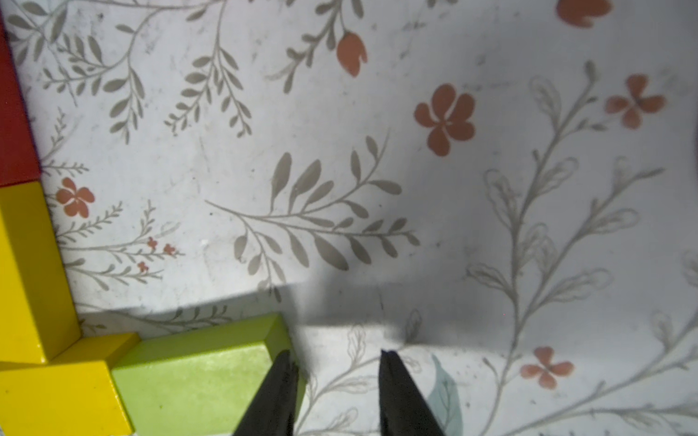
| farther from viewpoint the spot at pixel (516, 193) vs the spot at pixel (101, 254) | spot at pixel (101, 254) |
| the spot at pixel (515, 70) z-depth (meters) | 0.083 |
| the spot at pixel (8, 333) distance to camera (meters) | 0.112 |
